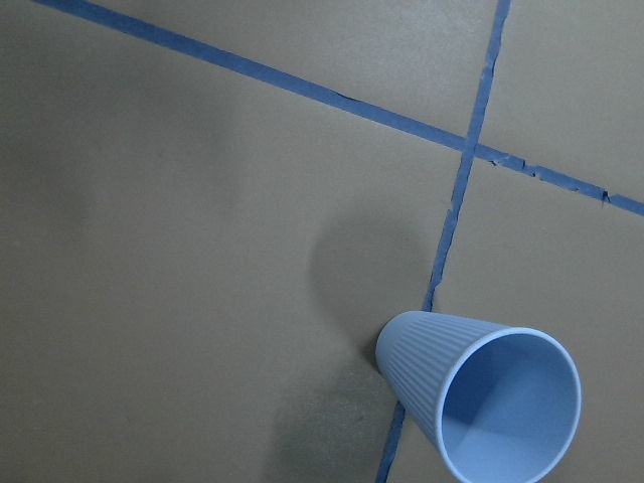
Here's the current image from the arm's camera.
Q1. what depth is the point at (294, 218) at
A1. about 30.0 centimetres

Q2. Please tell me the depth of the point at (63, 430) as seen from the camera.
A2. about 27.1 centimetres

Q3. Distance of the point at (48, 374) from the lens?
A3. about 26.7 centimetres

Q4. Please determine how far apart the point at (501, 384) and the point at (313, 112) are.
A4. about 20.6 centimetres

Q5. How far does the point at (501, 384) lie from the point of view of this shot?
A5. about 28.5 centimetres

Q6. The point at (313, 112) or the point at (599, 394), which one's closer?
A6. the point at (313, 112)

